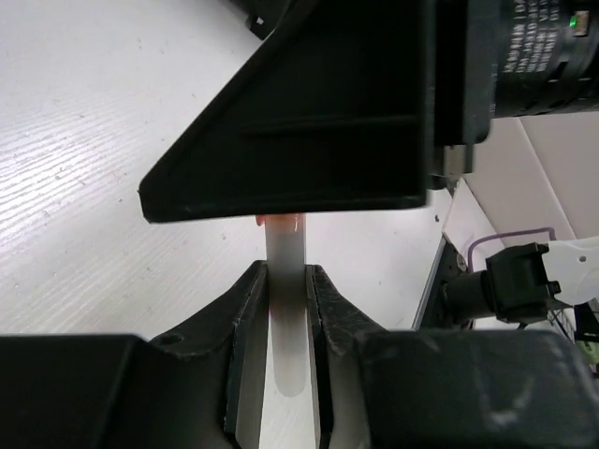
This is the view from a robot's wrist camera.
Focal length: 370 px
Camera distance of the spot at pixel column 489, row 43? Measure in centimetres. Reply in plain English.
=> The spot at pixel column 489, row 43 sits about 9.8 cm away.
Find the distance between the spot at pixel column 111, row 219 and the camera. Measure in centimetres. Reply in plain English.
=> 24.1 cm.
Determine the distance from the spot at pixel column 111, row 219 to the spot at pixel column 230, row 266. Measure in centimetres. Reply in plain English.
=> roughly 9.4 cm
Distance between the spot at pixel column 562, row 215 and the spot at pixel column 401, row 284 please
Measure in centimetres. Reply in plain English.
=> Best guess: 43.1 cm.
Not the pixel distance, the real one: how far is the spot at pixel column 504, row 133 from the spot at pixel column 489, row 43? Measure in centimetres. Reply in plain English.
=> Approximately 62.9 cm.
